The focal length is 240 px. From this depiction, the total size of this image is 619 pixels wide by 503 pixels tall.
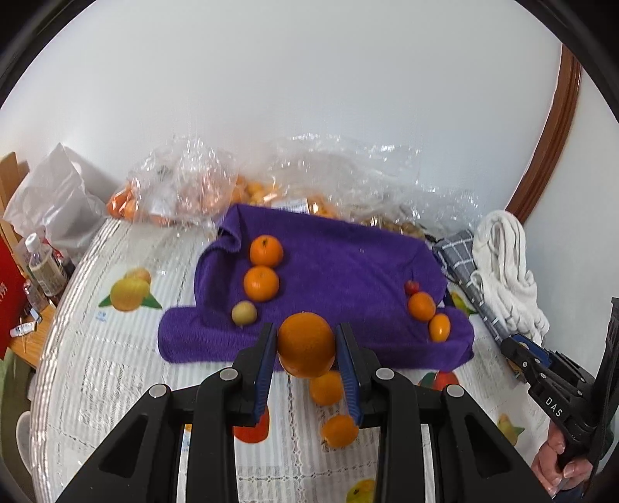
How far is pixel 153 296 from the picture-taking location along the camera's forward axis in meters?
0.233

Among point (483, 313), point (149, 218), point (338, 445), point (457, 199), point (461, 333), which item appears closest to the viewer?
point (338, 445)

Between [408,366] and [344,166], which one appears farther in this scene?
[344,166]

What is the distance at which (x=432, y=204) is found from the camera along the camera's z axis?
1.173 feet

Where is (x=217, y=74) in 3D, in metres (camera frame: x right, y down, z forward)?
(-0.145, -0.317, 0.272)

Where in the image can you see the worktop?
(97,348)

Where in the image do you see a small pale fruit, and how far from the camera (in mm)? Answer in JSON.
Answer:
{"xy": [243, 313], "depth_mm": 228}

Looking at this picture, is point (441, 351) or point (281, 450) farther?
point (441, 351)

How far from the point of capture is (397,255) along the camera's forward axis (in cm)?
36.7

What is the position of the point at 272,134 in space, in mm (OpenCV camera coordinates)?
(-57, -229, 358)

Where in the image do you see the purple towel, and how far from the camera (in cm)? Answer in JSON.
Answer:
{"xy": [340, 267], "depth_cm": 33.2}

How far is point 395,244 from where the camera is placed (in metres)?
0.370

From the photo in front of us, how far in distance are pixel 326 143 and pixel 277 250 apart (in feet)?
0.681

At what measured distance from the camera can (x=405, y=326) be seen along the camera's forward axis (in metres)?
0.283

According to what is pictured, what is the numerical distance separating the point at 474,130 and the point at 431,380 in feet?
1.642

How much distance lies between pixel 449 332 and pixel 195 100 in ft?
1.744

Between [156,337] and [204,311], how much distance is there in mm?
71

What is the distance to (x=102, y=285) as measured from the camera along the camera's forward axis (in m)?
0.217

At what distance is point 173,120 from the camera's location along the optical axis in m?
0.315

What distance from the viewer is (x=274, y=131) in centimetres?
35.5
